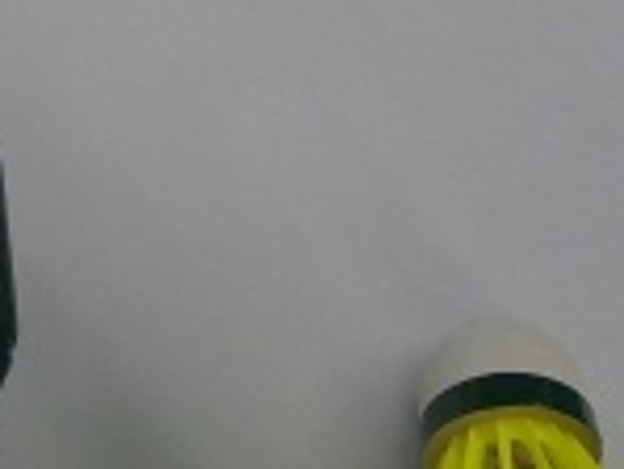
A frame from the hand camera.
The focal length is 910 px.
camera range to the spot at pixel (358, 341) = 0.160 meters.
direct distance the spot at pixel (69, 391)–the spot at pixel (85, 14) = 0.074 meters.
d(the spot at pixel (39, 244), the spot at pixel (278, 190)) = 0.045 meters.
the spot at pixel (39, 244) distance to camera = 0.147 meters.
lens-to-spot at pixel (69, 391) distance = 0.138 meters.
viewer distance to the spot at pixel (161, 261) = 0.153 meters.
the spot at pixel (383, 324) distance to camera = 0.164 meters.
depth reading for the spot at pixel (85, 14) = 0.172 meters.
